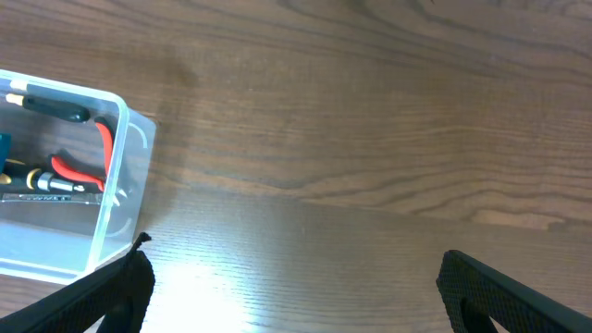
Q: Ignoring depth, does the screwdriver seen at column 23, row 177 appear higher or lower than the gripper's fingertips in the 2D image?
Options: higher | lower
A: higher
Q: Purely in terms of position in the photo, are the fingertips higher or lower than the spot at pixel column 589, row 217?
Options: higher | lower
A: lower
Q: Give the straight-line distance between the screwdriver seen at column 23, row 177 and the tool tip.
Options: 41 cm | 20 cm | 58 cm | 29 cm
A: 41 cm
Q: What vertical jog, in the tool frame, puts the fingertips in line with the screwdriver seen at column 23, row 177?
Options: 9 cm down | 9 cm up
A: 9 cm down
